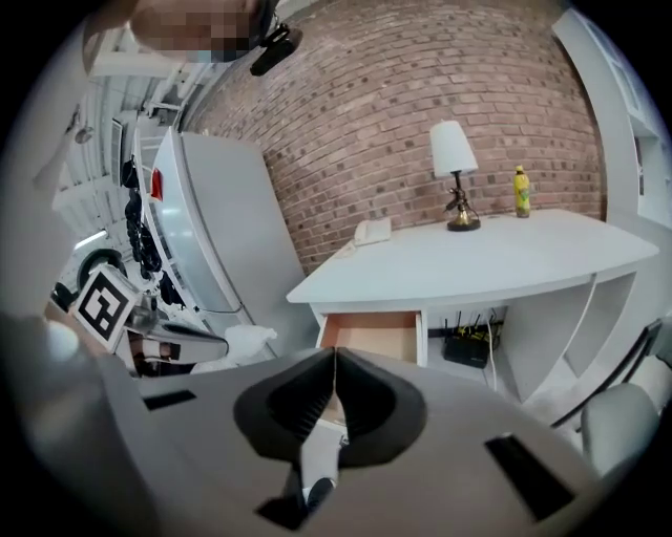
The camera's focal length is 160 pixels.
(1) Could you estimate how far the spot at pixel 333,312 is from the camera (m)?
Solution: 0.458m, roughly.
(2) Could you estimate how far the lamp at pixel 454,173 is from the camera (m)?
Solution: 0.437m, roughly.
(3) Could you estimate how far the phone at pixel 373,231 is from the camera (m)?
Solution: 0.710m, roughly.
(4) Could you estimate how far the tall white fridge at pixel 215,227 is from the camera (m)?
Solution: 0.557m, roughly.
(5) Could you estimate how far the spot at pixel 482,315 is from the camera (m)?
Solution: 0.716m, roughly.
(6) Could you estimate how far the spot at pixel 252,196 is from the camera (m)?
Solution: 0.743m, roughly.
